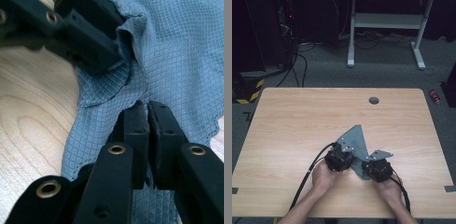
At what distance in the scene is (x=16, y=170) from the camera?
0.109 m

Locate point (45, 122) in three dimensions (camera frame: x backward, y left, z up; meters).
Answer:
(-0.120, 0.038, -0.006)

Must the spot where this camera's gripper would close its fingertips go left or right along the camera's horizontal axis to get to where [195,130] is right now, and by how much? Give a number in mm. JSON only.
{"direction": "right", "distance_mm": 24}

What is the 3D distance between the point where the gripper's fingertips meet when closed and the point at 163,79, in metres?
0.027

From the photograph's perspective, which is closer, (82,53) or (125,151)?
(125,151)

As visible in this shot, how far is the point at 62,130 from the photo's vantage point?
0.383 feet

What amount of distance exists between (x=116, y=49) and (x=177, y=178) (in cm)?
6.8

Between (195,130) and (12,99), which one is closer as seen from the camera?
(195,130)

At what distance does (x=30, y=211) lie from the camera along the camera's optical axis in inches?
2.01

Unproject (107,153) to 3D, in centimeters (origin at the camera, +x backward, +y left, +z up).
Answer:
(-6.4, 0.1, -1.3)

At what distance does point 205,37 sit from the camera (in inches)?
5.25

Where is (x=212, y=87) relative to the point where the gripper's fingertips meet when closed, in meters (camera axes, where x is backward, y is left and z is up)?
(-0.001, -0.040, 0.021)

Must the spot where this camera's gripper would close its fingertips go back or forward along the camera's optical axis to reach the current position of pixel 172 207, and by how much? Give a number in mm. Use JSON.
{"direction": "back", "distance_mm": 22}

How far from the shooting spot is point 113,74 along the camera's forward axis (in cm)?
11.3

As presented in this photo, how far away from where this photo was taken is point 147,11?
145 mm

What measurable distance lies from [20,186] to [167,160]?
0.078 metres

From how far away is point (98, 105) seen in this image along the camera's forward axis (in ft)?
0.364

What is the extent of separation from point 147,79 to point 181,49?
0.103ft

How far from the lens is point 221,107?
0.361 ft

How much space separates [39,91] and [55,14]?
5.6 cm

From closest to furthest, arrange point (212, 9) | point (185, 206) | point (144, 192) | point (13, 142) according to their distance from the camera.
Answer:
point (185, 206), point (144, 192), point (13, 142), point (212, 9)

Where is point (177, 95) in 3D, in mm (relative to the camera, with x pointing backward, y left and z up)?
(-106, -35, 9)

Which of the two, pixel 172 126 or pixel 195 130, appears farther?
pixel 195 130

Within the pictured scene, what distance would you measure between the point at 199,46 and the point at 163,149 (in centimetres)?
9.3

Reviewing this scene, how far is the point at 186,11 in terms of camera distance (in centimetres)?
14.3

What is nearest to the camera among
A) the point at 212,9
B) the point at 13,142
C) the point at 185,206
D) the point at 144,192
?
the point at 185,206
